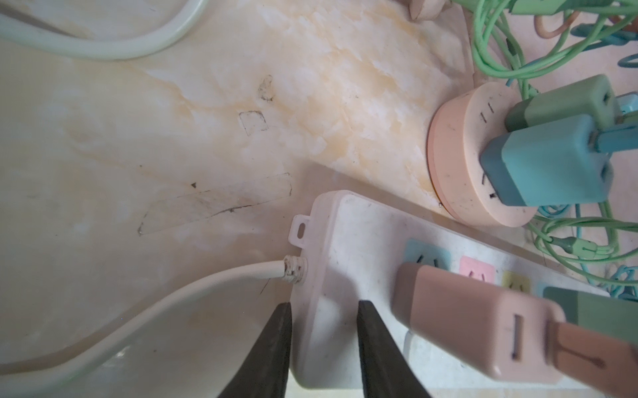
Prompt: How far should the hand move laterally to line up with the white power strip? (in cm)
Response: right: 1.7cm

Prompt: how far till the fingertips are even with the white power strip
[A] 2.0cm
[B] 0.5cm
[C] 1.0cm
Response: A

